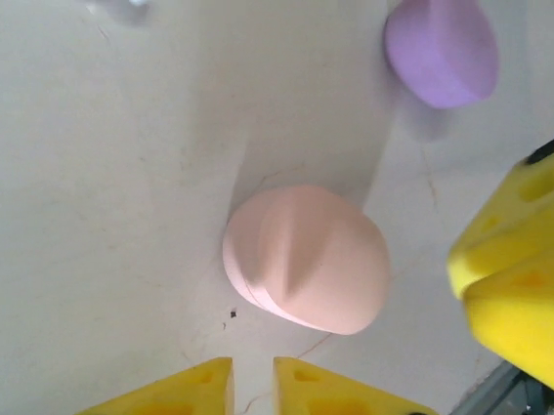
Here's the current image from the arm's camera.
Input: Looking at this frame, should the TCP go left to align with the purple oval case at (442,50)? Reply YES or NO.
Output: NO
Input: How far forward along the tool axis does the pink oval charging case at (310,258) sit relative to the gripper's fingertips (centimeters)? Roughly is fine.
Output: 3 cm
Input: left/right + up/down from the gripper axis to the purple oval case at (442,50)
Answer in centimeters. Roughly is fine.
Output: 8 cm right, then 7 cm up
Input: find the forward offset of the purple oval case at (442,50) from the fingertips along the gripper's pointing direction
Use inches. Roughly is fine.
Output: 4 in
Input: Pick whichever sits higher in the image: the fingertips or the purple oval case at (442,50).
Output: the purple oval case at (442,50)
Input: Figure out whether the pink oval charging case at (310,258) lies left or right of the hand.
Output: right
